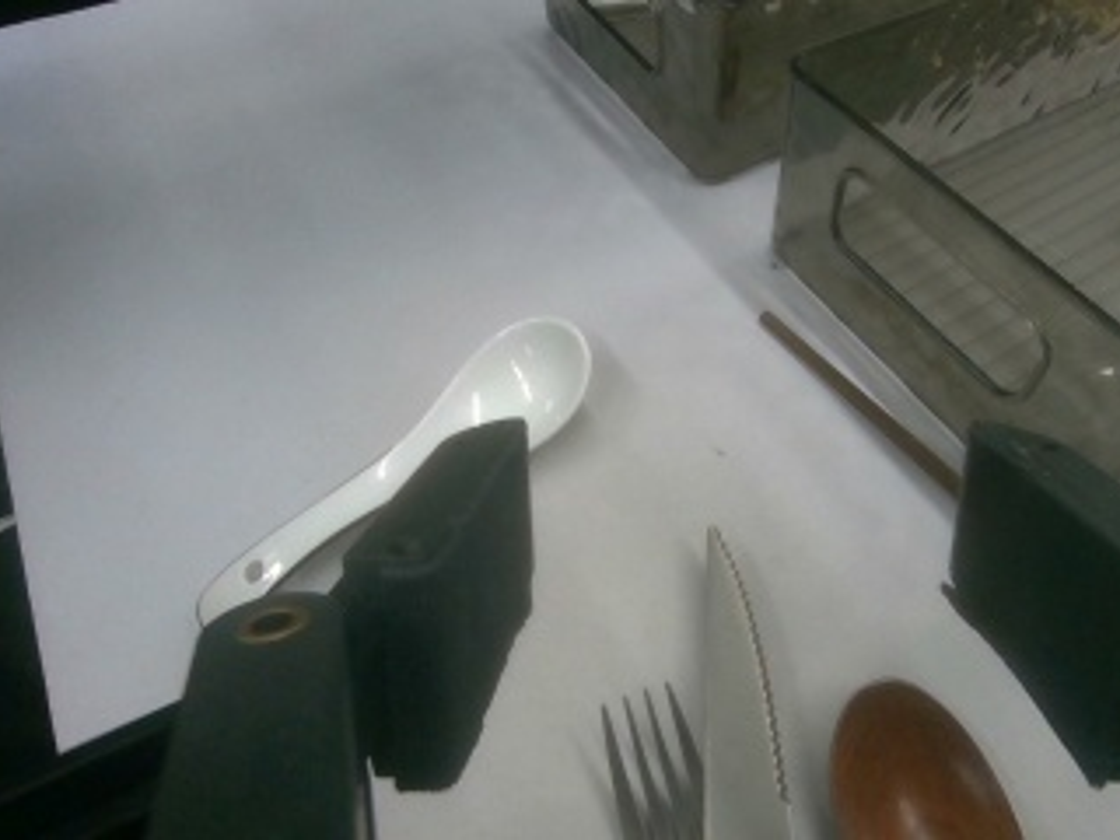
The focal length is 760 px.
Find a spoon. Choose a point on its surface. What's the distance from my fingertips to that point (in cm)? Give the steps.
Where the fingertips would meet: at (734, 465), depth ≈ 11.2 cm
Spoon: at (915, 789), depth ≈ 17.1 cm
Ahead = object depth − fingertip depth = 17.1 − 11.2 = 5.9 cm
Right of the fingertips ≈ 4.5 cm
Down from the fingertips ≈ 7.6 cm
Total distance = √(ahead² + right² + down²) = √(5.9² + 4.5² + 7.6²) = 10.6 cm
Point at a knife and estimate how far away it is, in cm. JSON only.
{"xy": [743, 785], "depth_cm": 17.7}
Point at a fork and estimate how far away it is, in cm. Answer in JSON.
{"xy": [677, 785], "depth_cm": 18.9}
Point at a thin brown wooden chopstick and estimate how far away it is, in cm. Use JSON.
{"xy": [813, 358], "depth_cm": 26.3}
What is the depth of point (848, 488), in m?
0.237
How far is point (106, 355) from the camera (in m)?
0.266
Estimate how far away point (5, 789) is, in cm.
19.1
